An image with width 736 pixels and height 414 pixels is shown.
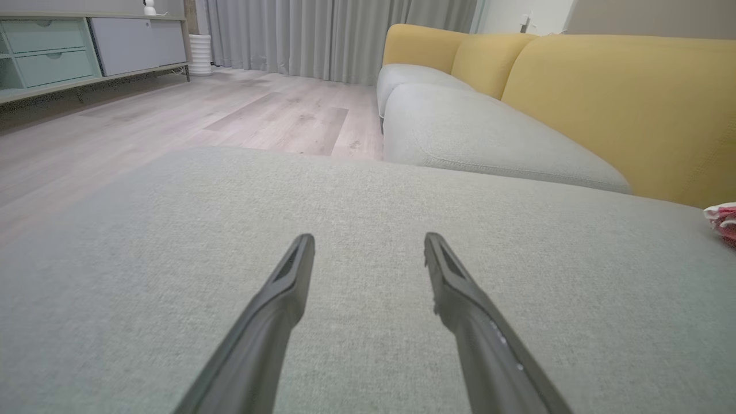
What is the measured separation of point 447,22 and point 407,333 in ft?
12.465

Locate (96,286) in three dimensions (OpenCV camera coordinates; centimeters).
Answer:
(-19.7, 4.8, 19.5)

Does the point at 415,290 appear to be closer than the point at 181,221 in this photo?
Yes

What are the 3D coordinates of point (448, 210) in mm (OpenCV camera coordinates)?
(92, -10, 320)

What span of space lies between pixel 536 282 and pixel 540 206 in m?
0.158

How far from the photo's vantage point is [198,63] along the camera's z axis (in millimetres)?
2675

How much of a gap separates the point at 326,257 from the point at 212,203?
14.6cm

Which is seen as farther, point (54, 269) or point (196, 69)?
point (196, 69)

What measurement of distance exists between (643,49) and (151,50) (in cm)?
275.3

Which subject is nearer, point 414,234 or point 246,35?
point 414,234

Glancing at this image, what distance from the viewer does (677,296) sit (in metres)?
0.243

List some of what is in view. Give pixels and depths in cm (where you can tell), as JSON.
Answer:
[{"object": "low cabinet", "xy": [87, 52], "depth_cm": 149.7}, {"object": "garment", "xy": [724, 218]}]

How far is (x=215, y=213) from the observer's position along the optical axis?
0.907 ft

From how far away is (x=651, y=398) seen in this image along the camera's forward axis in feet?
0.558

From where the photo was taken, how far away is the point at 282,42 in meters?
3.246

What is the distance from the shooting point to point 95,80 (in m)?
1.588

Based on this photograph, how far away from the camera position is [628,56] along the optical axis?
0.766m

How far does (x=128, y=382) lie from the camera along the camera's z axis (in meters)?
0.150
